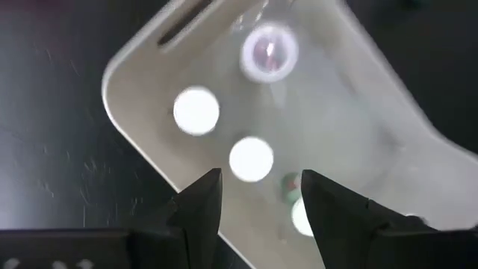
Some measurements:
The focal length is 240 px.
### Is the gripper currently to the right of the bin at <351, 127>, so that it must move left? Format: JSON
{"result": false}

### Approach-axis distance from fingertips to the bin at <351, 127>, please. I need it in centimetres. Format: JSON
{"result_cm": 10.1}

